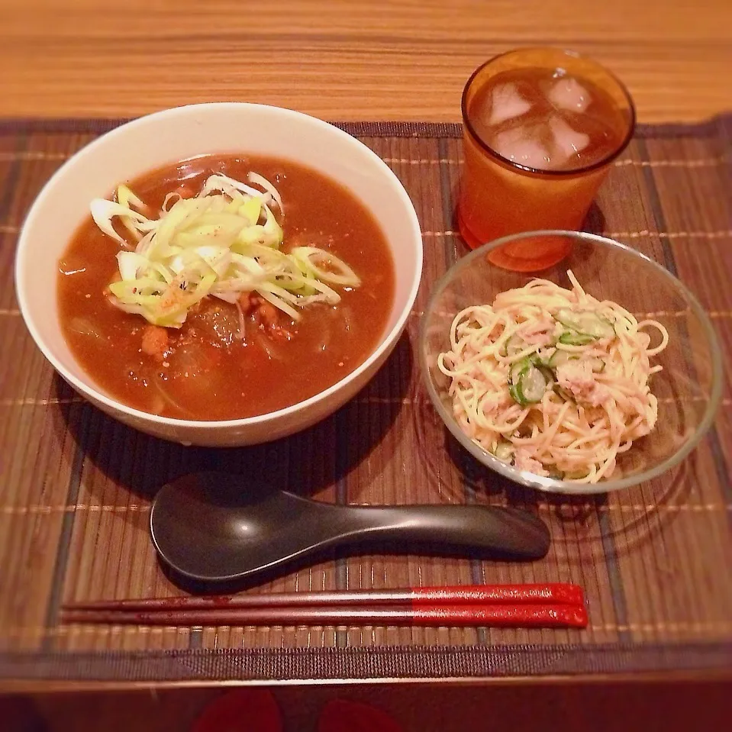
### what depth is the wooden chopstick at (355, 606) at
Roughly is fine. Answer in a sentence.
It's about 0.44 metres away.

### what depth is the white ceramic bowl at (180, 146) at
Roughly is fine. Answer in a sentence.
It's about 0.51 metres away.

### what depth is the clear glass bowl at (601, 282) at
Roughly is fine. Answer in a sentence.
It's about 0.52 metres away.

